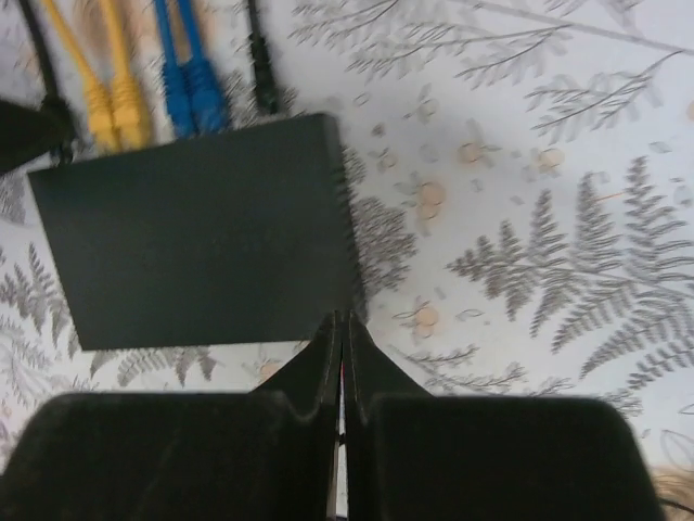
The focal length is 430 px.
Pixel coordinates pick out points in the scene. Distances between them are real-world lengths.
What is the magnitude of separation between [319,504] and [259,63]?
176 mm

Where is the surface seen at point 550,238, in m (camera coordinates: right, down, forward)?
(0.090, -0.012, 0.187)

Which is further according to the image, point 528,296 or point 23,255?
point 23,255

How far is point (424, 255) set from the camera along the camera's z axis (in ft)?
0.663

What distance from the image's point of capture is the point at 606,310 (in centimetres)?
19.0

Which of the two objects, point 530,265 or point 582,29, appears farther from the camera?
point 530,265

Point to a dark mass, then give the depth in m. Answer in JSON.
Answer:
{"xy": [22, 136], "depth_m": 0.181}

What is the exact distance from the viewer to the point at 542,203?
0.184 meters

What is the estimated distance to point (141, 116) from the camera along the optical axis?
204 millimetres

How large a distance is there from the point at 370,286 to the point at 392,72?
0.098 metres

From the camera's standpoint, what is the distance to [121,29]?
0.205m

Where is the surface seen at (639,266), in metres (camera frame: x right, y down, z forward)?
(0.126, 0.000, 0.182)

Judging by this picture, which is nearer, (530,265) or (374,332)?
(530,265)

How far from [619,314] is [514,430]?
19.2cm

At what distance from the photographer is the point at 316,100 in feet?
0.636

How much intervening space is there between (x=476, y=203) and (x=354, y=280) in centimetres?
6.5

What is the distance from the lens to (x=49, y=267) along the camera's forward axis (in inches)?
10.06

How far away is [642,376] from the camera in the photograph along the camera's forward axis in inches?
7.64
